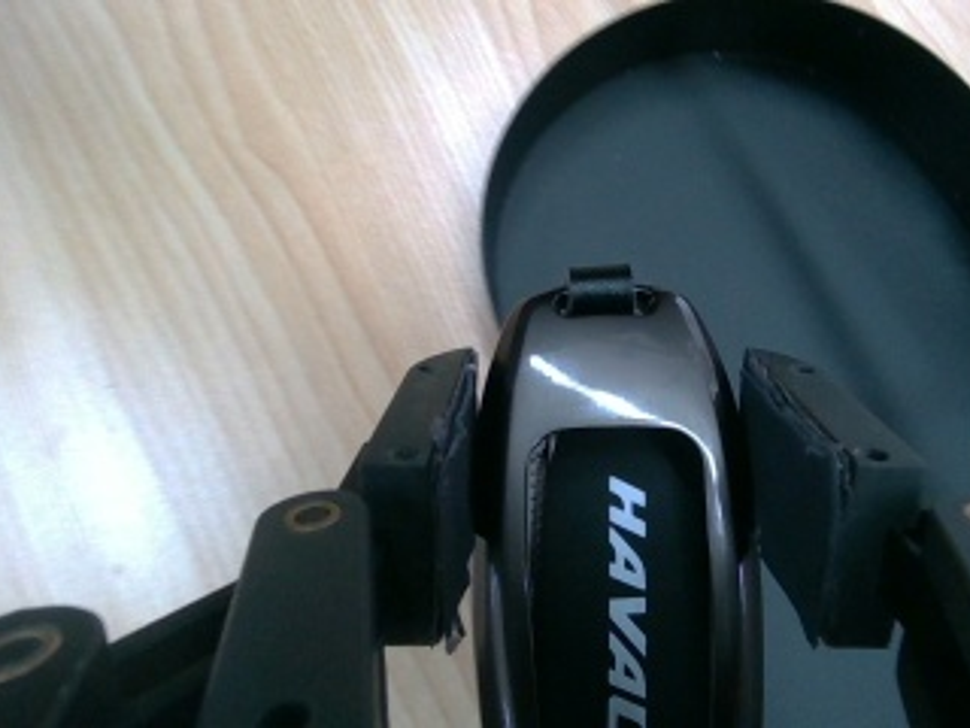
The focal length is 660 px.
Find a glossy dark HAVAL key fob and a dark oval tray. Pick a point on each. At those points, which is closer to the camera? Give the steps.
Glossy dark HAVAL key fob: at (619, 559), depth ~ 8.3 cm
Dark oval tray: at (753, 153), depth ~ 21.7 cm
Comparison: 8.3 < 21.7
Answer: glossy dark HAVAL key fob
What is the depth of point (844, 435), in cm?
7.4
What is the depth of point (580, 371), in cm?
9.0
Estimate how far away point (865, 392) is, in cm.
20.2
